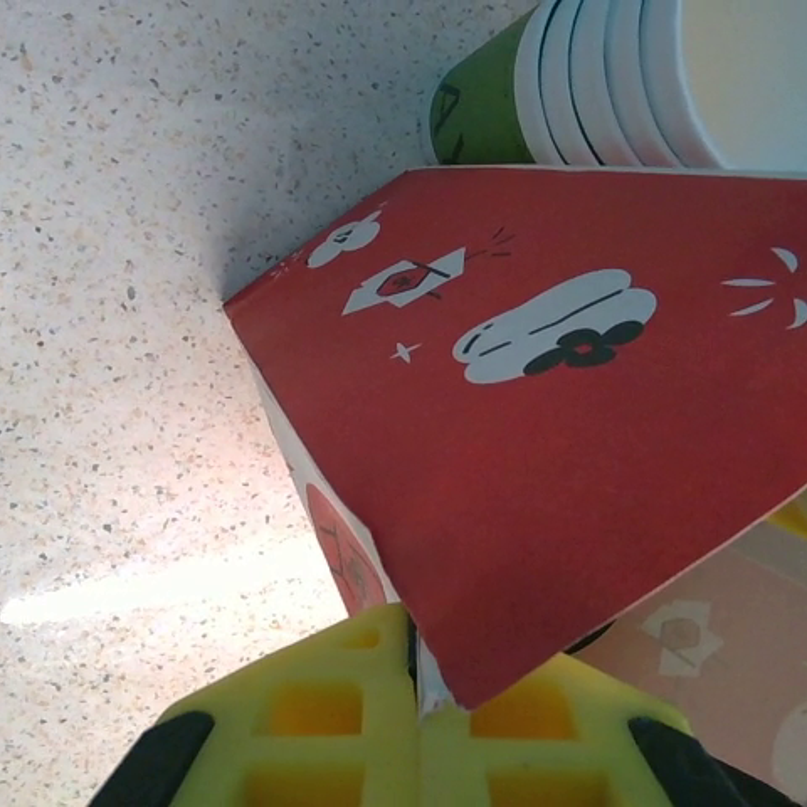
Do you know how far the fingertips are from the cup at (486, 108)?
Something like 0.226 m.

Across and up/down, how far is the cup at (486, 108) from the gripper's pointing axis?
You'd move 0.025 m right and 0.059 m up.

